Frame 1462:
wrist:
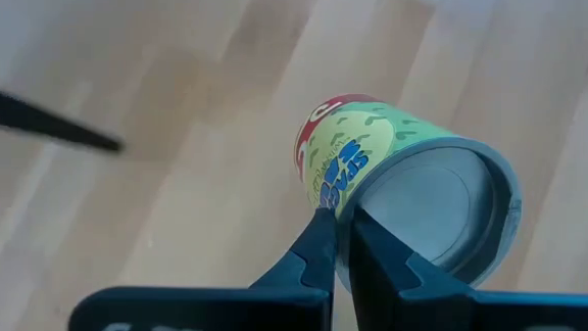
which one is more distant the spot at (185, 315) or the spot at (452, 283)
spot at (452, 283)

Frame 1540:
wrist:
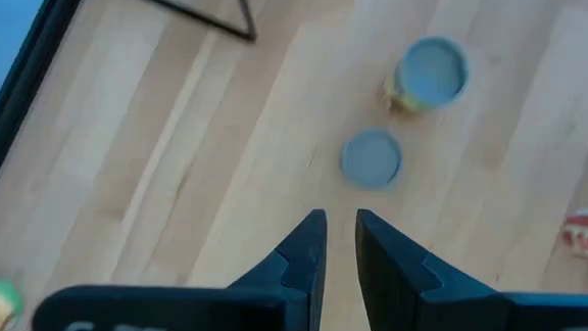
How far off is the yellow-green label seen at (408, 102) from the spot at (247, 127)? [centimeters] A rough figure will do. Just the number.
18

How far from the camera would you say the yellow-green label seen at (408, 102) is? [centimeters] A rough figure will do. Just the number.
33

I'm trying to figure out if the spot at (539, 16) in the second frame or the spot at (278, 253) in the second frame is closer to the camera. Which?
spot at (278, 253) in the second frame

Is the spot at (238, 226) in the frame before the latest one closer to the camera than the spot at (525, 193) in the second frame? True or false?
true

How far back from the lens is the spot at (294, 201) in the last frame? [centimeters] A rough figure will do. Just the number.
38

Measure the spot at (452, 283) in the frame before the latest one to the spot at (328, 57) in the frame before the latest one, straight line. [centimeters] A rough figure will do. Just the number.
23

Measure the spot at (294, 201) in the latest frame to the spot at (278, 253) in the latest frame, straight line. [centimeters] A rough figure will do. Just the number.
30

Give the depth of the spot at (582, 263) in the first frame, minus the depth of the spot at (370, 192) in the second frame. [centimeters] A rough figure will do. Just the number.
-12

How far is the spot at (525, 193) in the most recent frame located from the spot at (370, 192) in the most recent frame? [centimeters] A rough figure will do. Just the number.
19

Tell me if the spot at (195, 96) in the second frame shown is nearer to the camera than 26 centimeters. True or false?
false

